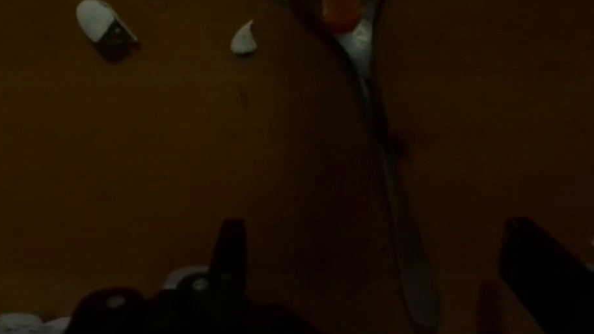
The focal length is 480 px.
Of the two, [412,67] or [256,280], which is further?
[256,280]

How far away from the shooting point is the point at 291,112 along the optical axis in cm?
17.7

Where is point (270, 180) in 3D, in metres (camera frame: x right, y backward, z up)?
(-0.010, -0.184, -0.005)

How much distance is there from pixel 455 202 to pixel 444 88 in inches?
1.75

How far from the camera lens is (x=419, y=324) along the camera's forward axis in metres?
0.198

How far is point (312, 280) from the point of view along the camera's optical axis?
7.64 inches

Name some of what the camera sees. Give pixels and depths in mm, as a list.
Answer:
- metal spoon [388, 160]: 182 mm
- table [63, 162]: 179 mm

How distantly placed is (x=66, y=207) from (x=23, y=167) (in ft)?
0.070

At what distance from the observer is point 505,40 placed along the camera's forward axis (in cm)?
17.2

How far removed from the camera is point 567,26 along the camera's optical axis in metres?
0.171

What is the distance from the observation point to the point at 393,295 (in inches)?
7.71

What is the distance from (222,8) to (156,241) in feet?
0.305

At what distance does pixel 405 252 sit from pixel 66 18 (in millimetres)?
153

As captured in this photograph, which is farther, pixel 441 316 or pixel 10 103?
pixel 441 316

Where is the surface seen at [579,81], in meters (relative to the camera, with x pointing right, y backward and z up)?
(0.103, -0.176, 0.031)

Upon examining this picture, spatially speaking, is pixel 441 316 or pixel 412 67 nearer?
pixel 412 67

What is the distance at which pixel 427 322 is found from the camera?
198 millimetres

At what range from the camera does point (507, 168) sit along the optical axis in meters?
0.184
